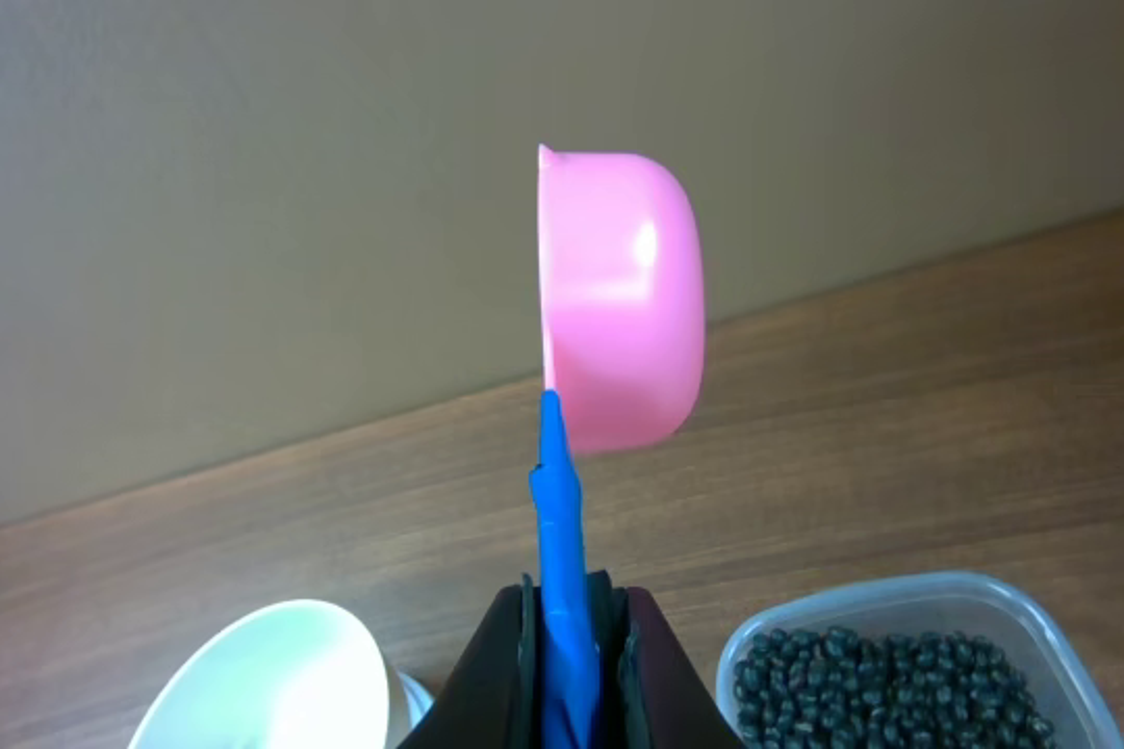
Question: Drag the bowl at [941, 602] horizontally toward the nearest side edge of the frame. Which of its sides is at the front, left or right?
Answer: Right

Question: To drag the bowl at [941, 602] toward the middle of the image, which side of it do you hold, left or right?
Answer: Left

